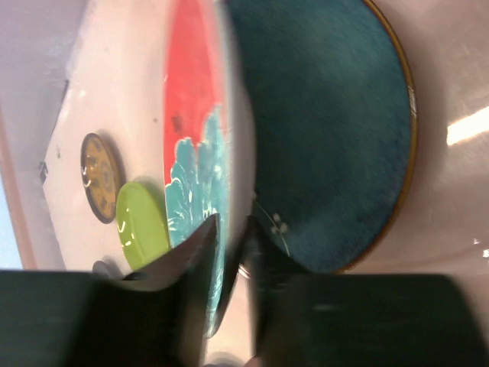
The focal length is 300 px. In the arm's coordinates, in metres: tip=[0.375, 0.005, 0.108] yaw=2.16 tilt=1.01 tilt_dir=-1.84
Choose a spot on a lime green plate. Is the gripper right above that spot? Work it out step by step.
Lime green plate: at (141, 219)
Spot straight below the gripper: (320, 197)
Error right in the image ≈ -0.282 m
Error up in the image ≈ -0.080 m
Image right, in the arm's axes = (cos(yaw), sin(yaw)) = (cos(2.16), sin(2.16)) = (-0.556, 0.831)
Image up, in the arm's axes = (-sin(yaw), cos(yaw)) = (-0.831, -0.556)
Move = error right * image right + error up * image up = -0.282 * (-0.556, 0.831) + (-0.080) * (-0.831, -0.556) = (0.223, -0.190) m
New position = tip + move = (0.375, 0.005) + (0.223, -0.190) = (0.598, -0.185) m
Distance to move = sqrt(0.223^2 + (-0.190)^2) = 0.293 m
Lined up (within 0.02 m)? 0.293 >= 0.02, so no
